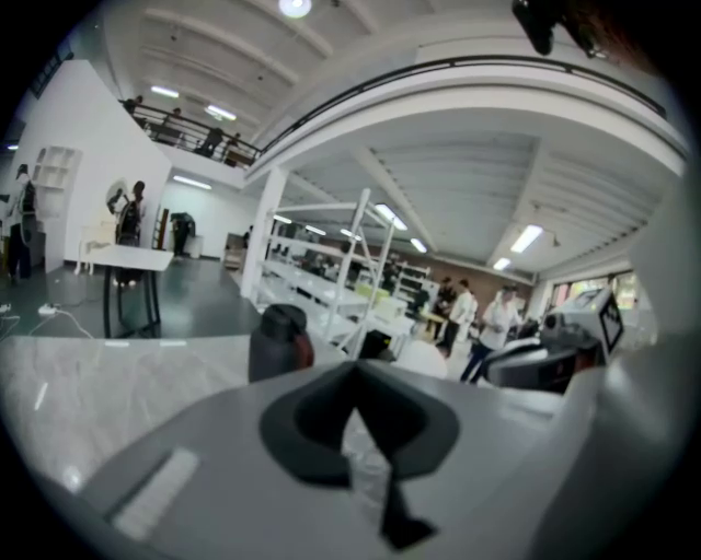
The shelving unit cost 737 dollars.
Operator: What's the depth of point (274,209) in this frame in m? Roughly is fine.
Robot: 2.3 metres
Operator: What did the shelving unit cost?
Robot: 737 dollars.
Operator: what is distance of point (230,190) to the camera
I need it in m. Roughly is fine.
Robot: 4.2 metres
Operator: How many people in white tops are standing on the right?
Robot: There are two people in white tops on the right.
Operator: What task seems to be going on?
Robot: A gripper seems to be holding or picking up a small, clear, shiny item over a grey surface.
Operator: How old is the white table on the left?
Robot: Can't tell from the photo.
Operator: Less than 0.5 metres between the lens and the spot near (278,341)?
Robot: yes
